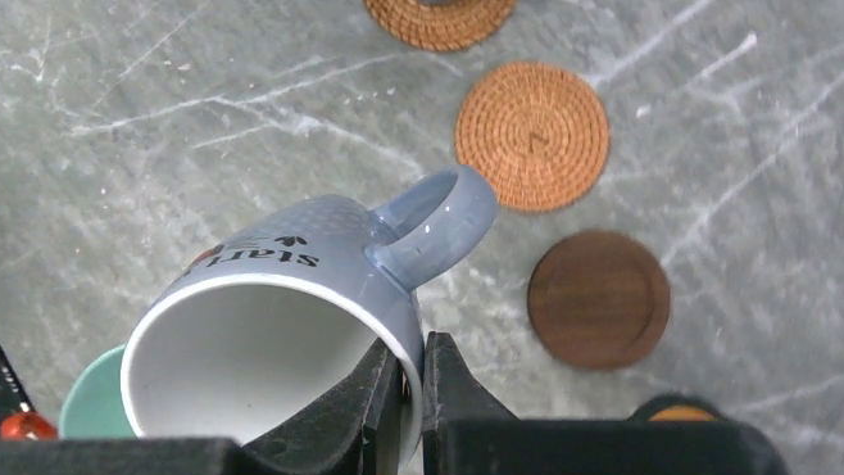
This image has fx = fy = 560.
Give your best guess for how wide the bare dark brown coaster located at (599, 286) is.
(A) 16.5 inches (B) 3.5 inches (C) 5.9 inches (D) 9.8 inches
(B)
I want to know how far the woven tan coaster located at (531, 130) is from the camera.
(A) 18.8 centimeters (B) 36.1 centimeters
(B)
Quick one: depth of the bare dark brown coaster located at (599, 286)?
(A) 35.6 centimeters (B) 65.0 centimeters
(A)
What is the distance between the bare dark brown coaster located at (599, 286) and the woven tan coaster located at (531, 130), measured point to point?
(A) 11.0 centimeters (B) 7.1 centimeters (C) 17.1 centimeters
(A)
